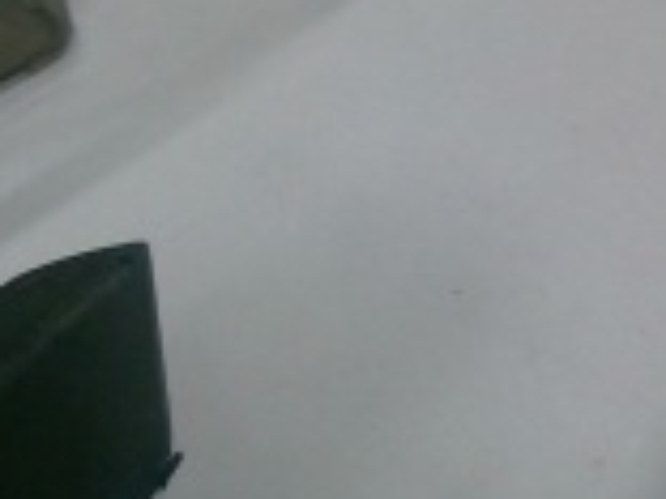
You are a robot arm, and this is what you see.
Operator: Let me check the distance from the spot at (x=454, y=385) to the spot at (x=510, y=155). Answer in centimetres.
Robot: 5.6 cm
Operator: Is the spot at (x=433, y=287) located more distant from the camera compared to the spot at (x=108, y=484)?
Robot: yes
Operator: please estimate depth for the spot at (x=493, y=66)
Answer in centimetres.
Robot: 20.7 cm
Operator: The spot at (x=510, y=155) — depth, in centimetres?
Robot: 18.9 cm
